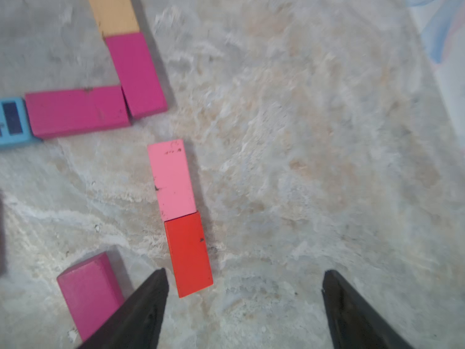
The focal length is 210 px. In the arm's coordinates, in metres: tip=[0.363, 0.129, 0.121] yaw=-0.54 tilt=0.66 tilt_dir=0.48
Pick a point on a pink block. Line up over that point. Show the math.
Pink block: pixel (172, 178)
Going straight down, the gripper lands at: (206, 229)
Offset right in the picture ≈ -0.032 m
Offset up in the picture ≈ 0.046 m
Picture right, in the arm's axes = (cos(yaw), sin(yaw)) = (cos(-0.54), sin(-0.54)) = (0.858, -0.514)
Picture up, in the arm's axes = (-sin(yaw), cos(yaw)) = (0.514, 0.858)
Move = offset right × picture right + offset up × picture up = -0.032 × (0.858, -0.514) + 0.046 × (0.514, 0.858) = (-0.004, 0.056) m
New position = tip + move = (0.363, 0.129) + (-0.004, 0.056) = (0.359, 0.185) m
Length of the move = √((-0.004)² + 0.056²) = 0.056 m
Lined up already (within 0.02 m)? 0.056 ≥ 0.02, so no
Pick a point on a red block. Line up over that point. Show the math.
Red block: pixel (189, 254)
Going straight down, the gripper lands at: (206, 229)
Offset right in the picture ≈ -0.016 m
Offset up in the picture ≈ -0.016 m
Picture right, in the arm's axes = (cos(yaw), sin(yaw)) = (cos(-0.54), sin(-0.54)) = (0.858, -0.514)
Picture up, in the arm's axes = (-sin(yaw), cos(yaw)) = (0.514, 0.858)
Move = offset right × picture right + offset up × picture up = -0.016 × (0.858, -0.514) + (-0.016) × (0.514, 0.858) = (-0.022, -0.006) m
New position = tip + move = (0.363, 0.129) + (-0.022, -0.006) = (0.341, 0.123) m
Length of the move = √((-0.022)² + (-0.006)²) = 0.023 m
Lined up already (within 0.02 m)? 0.023 ≥ 0.02, so no
